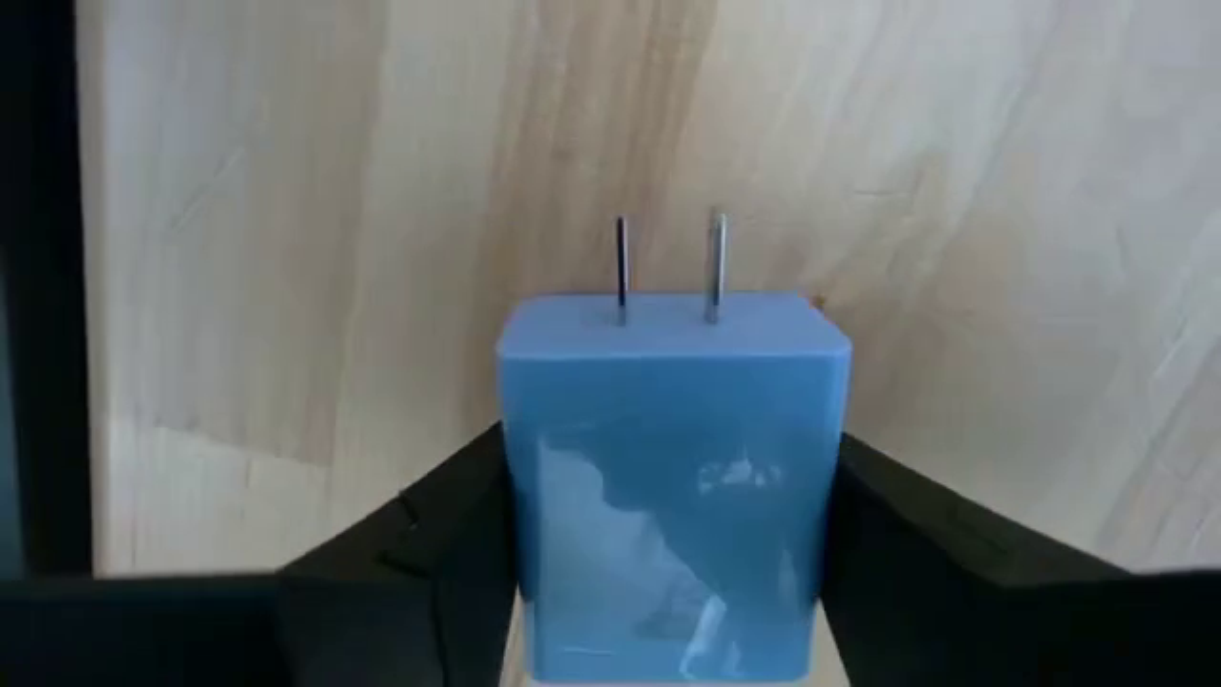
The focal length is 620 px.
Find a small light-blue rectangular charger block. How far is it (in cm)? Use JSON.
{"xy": [672, 411], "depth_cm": 7.8}
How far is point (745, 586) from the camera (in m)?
0.086
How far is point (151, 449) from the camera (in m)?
0.107
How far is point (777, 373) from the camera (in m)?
0.077
